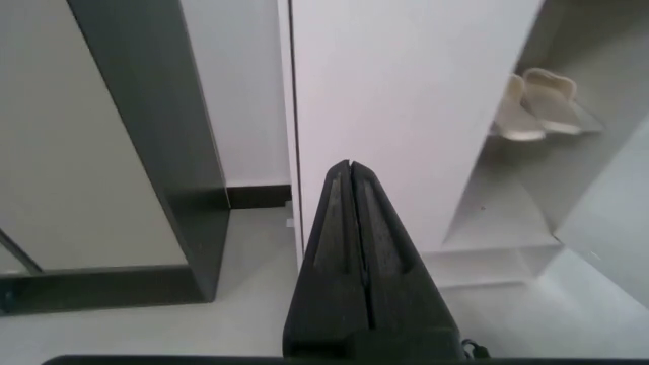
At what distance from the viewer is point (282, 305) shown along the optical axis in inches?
27.57

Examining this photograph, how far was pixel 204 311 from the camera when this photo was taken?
69.3 centimetres

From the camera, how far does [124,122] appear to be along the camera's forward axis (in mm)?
381

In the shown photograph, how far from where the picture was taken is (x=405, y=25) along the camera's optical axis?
33.3 centimetres

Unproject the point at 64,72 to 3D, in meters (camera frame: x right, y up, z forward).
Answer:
(-0.258, 0.116, 0.336)

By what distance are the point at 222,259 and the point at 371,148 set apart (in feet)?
1.648

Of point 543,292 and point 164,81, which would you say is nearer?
point 164,81

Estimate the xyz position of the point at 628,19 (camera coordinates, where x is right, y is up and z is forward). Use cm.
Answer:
(45.7, 25.0, 49.5)

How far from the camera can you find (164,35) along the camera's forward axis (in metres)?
0.494

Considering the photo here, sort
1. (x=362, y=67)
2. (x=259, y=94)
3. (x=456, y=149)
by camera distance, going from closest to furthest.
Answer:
(x=362, y=67) < (x=456, y=149) < (x=259, y=94)

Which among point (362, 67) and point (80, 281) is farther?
point (80, 281)

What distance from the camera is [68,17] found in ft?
0.987

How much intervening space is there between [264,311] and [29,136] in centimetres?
49.2

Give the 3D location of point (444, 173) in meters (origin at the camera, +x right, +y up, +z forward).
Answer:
(0.179, 0.020, 0.485)

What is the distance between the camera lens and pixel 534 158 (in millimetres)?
708

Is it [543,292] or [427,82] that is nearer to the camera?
[427,82]

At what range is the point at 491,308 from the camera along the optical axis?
70.1 centimetres

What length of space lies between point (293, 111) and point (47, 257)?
492mm

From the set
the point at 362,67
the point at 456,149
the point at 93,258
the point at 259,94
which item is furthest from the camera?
the point at 259,94

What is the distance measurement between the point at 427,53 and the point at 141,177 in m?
0.382

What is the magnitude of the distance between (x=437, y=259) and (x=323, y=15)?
57.4cm

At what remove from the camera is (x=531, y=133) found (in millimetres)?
491

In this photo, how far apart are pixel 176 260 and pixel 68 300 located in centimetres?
29.5
